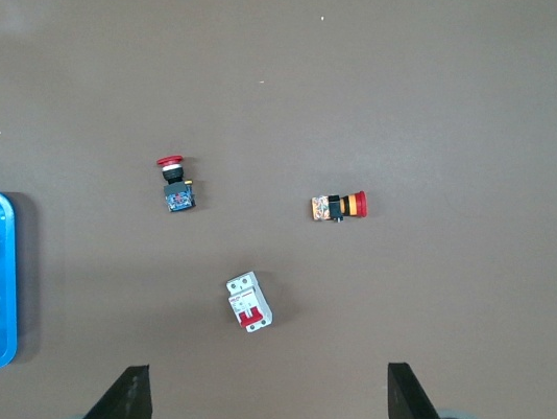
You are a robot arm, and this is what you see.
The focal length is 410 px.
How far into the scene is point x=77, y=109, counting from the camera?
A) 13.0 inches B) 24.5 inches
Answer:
B
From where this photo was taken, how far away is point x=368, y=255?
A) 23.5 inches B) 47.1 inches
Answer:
A
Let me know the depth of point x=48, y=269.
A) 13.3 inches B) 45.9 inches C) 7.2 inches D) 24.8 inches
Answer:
D
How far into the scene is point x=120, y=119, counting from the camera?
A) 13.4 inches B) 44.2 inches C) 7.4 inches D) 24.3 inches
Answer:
D
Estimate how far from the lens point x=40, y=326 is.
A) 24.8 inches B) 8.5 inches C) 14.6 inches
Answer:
A
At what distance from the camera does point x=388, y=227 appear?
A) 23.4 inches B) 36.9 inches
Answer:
A
